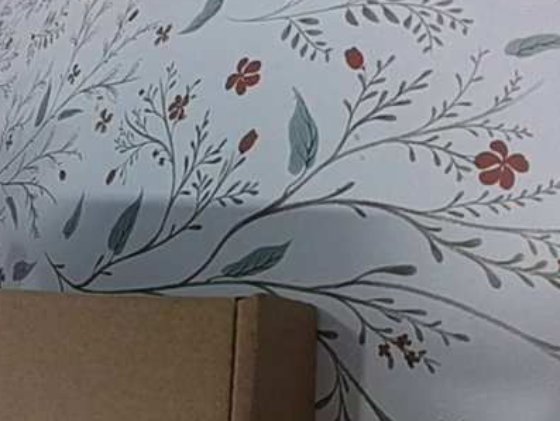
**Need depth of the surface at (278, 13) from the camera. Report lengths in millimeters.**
Around 183 mm.

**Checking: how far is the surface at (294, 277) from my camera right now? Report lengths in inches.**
Around 6.0 in.

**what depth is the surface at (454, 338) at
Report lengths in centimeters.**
Around 11.9 cm.

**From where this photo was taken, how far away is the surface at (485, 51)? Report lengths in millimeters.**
Around 132 mm.

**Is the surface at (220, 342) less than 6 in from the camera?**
Yes.

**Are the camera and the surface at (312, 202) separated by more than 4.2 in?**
Yes.

